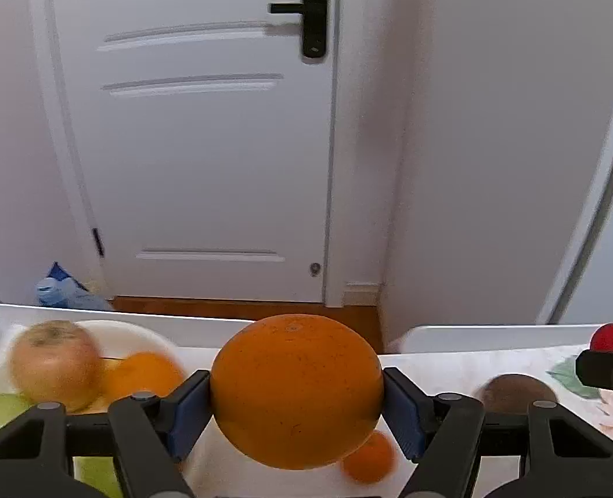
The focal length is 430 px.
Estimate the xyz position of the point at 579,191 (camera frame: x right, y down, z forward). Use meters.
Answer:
(0.260, -0.059, 0.352)

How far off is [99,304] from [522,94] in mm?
936

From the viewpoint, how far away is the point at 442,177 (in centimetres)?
80.9

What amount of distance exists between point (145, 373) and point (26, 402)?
92mm

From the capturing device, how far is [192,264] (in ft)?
4.571

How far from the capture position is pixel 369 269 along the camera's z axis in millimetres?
1404

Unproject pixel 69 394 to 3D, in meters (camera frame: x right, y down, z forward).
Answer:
(-0.163, 0.098, 0.254)

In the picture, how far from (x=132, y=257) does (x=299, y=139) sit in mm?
689

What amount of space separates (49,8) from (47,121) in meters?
0.338

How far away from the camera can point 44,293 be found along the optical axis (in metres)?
0.798

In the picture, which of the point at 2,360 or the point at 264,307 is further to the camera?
the point at 264,307

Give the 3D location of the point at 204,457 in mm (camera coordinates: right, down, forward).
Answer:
(-70, 142, 267)

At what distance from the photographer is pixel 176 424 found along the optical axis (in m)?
0.103

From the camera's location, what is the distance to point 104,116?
1.091 meters

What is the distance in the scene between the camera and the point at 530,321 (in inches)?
17.51

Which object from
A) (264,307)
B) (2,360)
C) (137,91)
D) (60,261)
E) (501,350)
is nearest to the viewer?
(2,360)

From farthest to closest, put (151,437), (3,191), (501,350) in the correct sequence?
(3,191), (501,350), (151,437)

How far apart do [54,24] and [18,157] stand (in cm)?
38.0

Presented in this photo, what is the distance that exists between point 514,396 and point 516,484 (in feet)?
0.841

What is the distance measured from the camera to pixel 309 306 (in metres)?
1.473

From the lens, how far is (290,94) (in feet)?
3.513

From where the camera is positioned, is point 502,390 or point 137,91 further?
point 137,91

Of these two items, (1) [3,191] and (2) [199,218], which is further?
(2) [199,218]
